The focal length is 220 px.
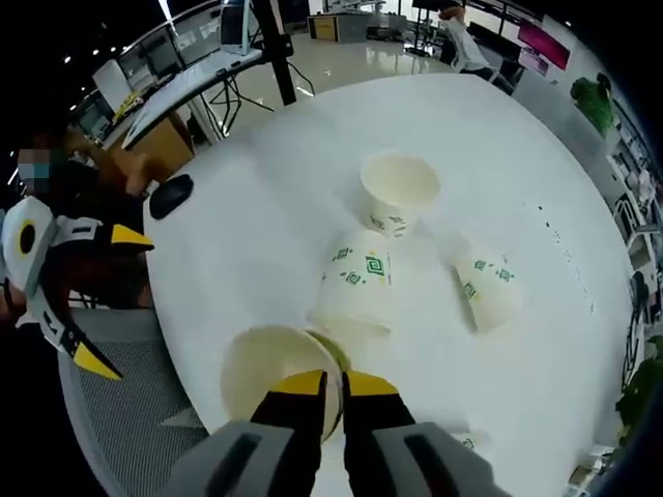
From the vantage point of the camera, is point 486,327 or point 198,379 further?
point 198,379

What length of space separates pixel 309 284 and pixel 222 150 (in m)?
0.314

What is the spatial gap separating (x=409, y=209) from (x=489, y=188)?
0.713 feet

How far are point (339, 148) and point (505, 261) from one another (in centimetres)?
27.3

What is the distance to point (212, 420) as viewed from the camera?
7.12 inches

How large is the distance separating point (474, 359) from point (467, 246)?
0.449 ft

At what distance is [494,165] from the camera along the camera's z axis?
0.919 feet

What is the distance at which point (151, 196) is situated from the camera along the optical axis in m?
0.278

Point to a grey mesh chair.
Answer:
[114,414]

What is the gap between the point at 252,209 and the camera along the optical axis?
0.271 meters

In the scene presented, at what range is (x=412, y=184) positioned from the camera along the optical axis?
176 millimetres

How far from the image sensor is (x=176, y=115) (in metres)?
1.252

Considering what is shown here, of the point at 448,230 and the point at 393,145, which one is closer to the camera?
the point at 448,230

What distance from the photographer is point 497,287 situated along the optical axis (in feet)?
0.519

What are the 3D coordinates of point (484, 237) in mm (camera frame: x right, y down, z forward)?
(200, -36, 235)

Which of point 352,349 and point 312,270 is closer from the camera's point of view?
point 352,349

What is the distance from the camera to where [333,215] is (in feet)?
0.846

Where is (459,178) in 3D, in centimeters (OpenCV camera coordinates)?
(19.1, -13.1, 27.0)
